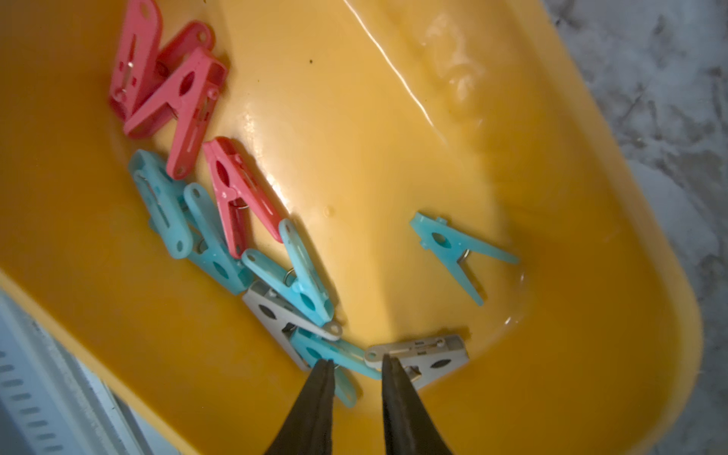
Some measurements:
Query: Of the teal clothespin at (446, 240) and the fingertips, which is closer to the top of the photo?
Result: the teal clothespin at (446, 240)
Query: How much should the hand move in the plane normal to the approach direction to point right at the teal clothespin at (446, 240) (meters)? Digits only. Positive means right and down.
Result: 0.044, -0.023
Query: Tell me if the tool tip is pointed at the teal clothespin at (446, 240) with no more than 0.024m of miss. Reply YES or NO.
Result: NO
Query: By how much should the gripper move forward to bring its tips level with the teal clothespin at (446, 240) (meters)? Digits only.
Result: 0.052
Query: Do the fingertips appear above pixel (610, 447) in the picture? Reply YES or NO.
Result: YES
